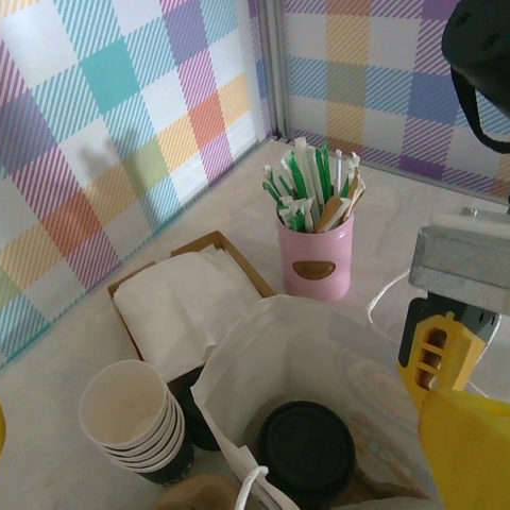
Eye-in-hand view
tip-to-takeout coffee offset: 8.8 centimeters to the right, 24.8 centimeters down, 18.9 centimeters forward
